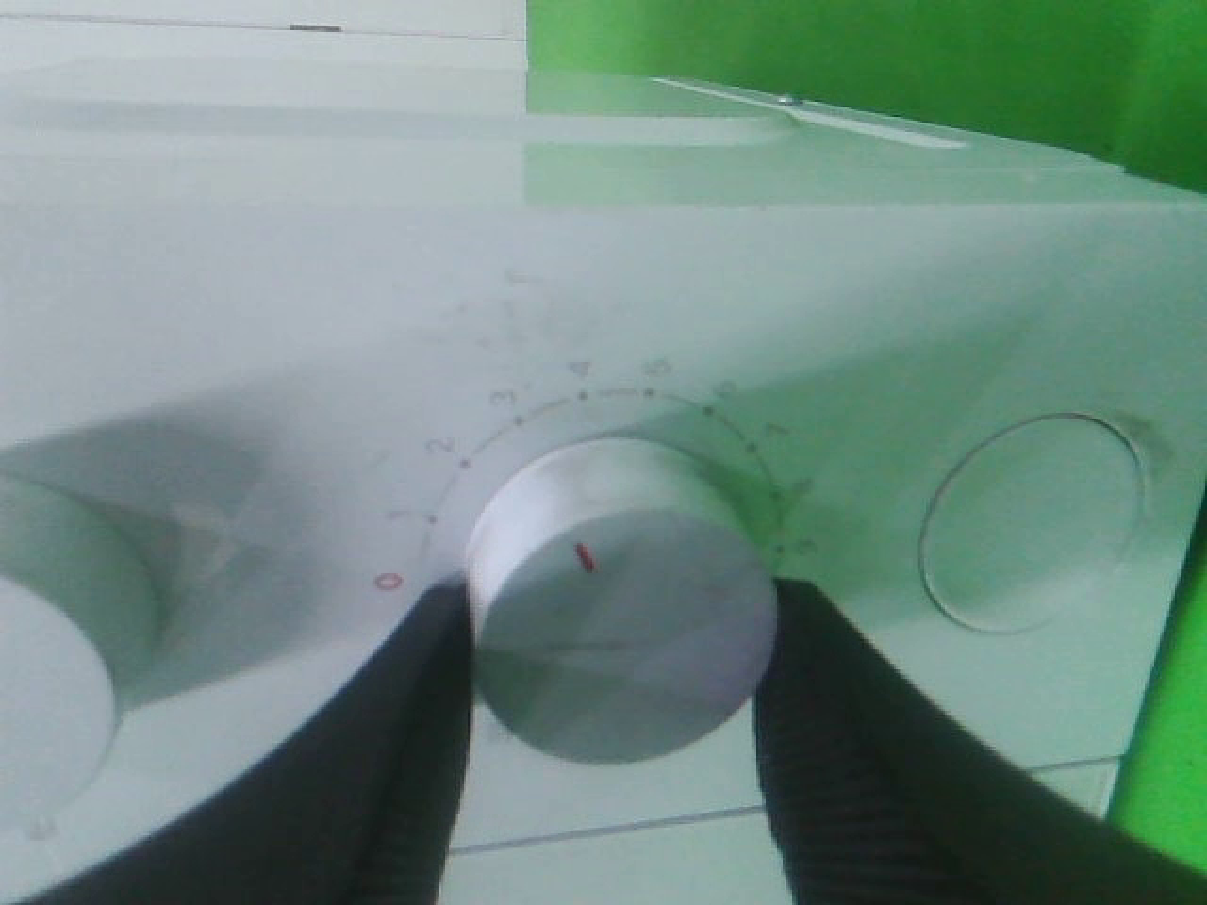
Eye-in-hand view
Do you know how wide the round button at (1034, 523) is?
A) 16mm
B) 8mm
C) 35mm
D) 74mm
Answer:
C
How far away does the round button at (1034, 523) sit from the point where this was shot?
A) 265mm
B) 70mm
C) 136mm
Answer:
C
